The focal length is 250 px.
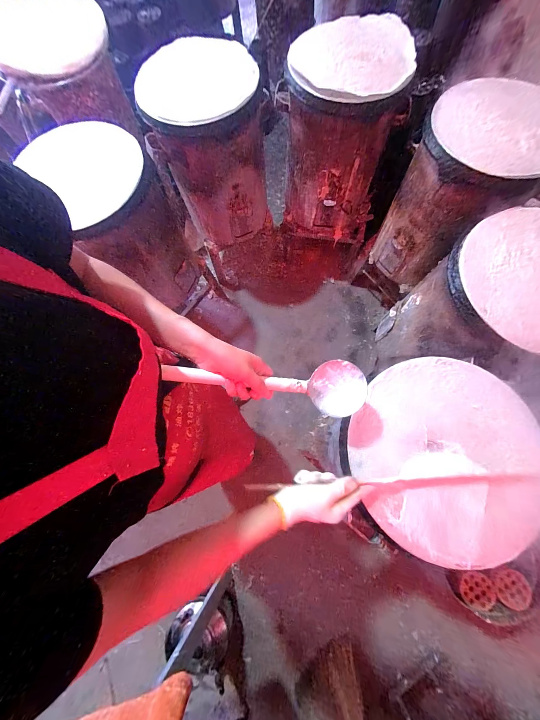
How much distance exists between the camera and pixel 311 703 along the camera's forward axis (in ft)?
3.130

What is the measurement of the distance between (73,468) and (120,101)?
1271 millimetres

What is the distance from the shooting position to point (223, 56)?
0.764 m

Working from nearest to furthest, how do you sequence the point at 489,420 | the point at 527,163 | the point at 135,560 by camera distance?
the point at 135,560, the point at 489,420, the point at 527,163

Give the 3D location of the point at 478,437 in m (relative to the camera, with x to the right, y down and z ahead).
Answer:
(0.397, 0.147, 0.481)

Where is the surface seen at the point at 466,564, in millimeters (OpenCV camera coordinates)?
(339, 353, 436)

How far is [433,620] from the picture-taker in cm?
100.6

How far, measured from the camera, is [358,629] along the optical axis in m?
1.034

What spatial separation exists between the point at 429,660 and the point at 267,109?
2.212 meters

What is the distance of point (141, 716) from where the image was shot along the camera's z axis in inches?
20.51

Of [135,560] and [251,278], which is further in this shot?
[251,278]

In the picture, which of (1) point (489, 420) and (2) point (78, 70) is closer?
(1) point (489, 420)

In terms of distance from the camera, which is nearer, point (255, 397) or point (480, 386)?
point (255, 397)

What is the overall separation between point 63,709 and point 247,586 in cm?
75.8

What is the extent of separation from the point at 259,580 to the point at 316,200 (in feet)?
5.269

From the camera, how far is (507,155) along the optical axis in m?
0.651

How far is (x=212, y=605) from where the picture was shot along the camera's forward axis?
0.994 metres

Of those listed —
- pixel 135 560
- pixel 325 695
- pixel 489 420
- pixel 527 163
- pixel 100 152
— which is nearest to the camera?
pixel 135 560

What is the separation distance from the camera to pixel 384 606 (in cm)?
107.7

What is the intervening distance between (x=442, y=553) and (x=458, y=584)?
1.744 ft

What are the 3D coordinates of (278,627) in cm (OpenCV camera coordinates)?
(3.5, 114.5, 108.2)

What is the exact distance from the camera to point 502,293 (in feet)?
1.826

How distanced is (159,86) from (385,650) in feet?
7.377
